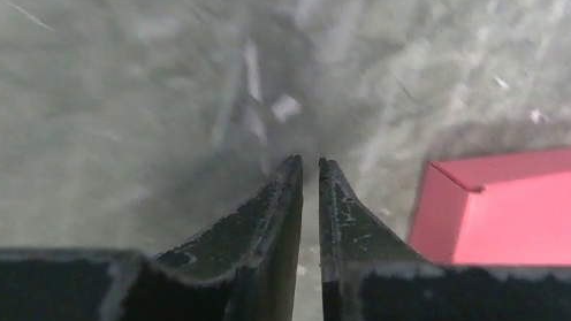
1. What distance along the pointing axis separates the jaws from the paper box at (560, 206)?
1.2 cm
2. Sideways move to line up with the paper box, please.
right by 9.5 cm
